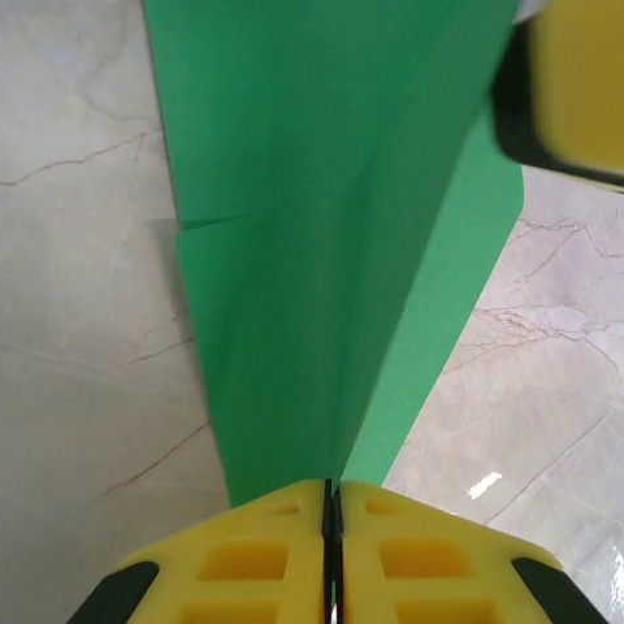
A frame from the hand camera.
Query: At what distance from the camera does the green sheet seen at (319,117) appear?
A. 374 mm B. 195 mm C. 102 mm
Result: C
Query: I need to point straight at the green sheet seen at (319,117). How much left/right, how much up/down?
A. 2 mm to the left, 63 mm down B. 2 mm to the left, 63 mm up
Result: B
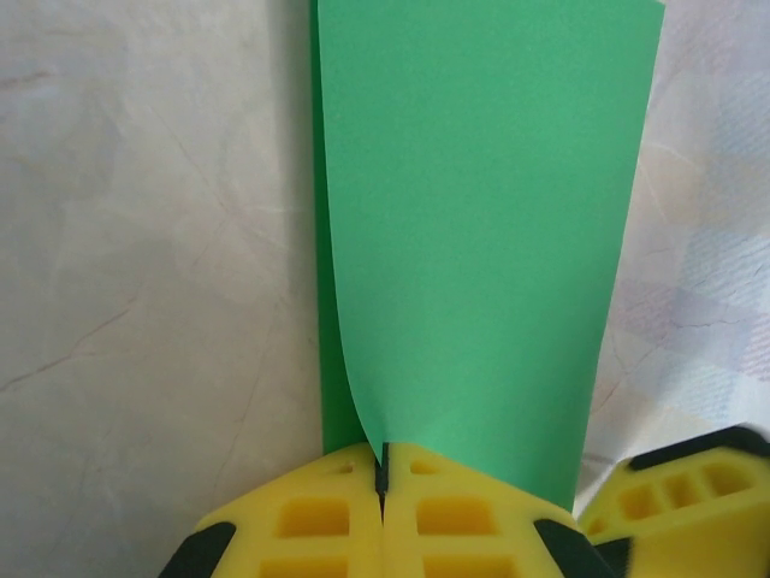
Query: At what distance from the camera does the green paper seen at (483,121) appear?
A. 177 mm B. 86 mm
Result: B
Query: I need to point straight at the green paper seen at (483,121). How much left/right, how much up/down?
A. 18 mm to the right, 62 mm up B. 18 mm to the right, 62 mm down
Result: A
